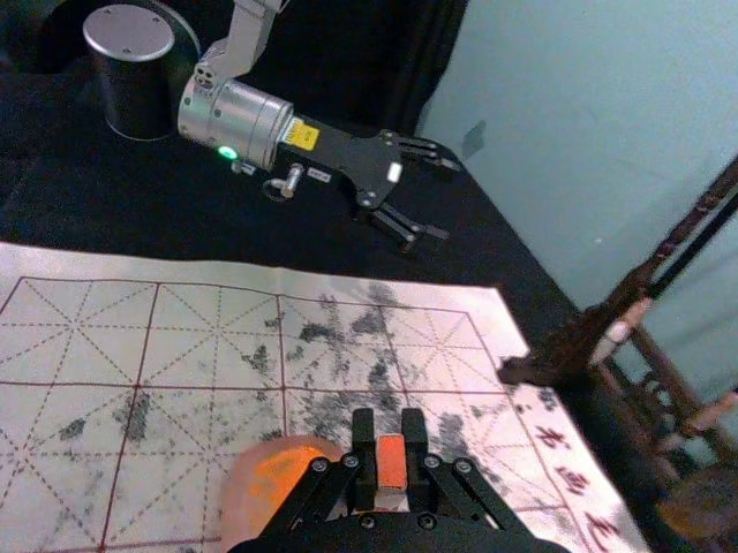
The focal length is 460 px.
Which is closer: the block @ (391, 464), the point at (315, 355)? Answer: the block @ (391, 464)
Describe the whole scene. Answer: A wrist camera looks over a white practice sheet with a dark red grid, dashed guide lines and black ink smudges, laid on a black cloth. In the foreground a black gripper is above the sheet, with a blurry orange and pinkish round item nearby. Another robot arm with a black gripper is at the top, and brushes hang at the right near a pale blue-green wall.
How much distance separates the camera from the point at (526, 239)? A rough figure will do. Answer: 64 cm
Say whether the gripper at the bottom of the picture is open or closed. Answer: Closed on a small orange object
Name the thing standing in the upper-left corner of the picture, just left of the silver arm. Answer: A dark cylinder with a silver top
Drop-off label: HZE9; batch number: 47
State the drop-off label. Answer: HZE9
